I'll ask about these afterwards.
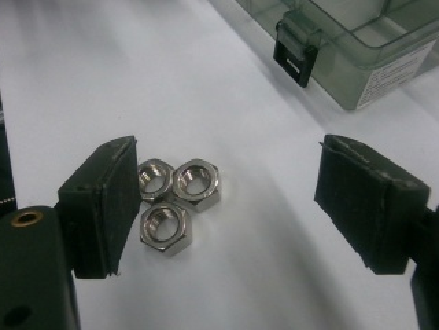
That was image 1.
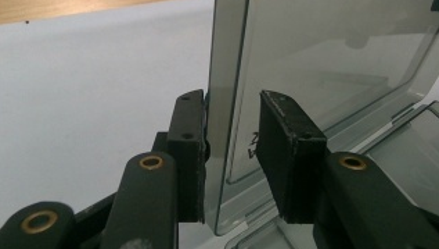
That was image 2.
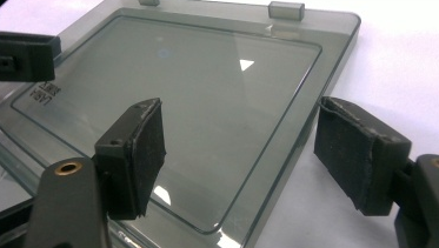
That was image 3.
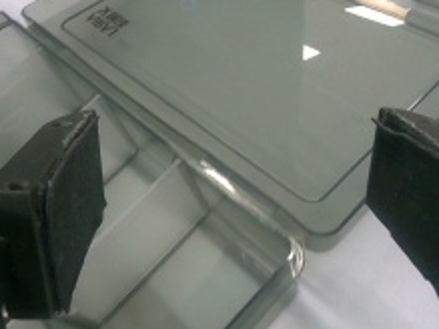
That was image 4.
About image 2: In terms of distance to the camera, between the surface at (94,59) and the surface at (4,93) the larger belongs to the surface at (94,59).
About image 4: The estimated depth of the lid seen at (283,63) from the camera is 213 mm.
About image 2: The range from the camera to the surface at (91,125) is 177 mm.
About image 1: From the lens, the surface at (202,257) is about 129 mm away.
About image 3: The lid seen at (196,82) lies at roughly 156 mm from the camera.
